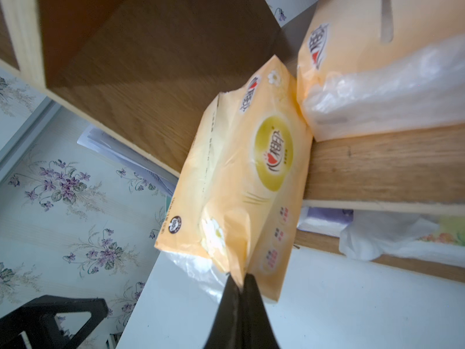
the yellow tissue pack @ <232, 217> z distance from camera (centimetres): 9.0
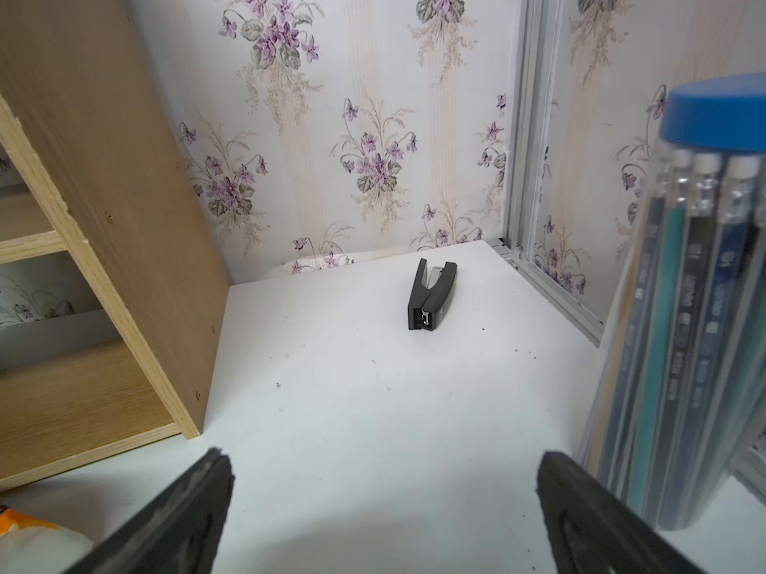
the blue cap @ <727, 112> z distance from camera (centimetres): 10.0
